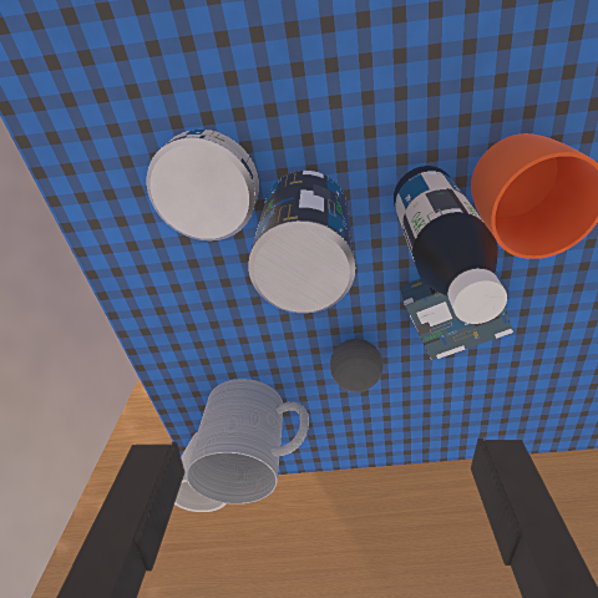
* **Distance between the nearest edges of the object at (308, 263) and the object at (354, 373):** 107 millimetres
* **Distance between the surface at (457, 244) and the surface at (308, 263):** 97 millimetres
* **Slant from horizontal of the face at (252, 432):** 90°
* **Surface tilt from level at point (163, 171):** 0°
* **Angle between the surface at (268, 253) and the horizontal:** 0°
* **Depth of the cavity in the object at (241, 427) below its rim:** 97 millimetres
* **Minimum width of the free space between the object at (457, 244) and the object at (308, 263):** 41 millimetres
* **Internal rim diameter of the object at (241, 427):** 92 millimetres
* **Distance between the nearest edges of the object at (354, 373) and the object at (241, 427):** 52 millimetres
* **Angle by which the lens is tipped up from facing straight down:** 35°
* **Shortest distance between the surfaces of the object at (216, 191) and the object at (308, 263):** 7 millimetres
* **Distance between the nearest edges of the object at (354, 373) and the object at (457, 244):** 130 millimetres
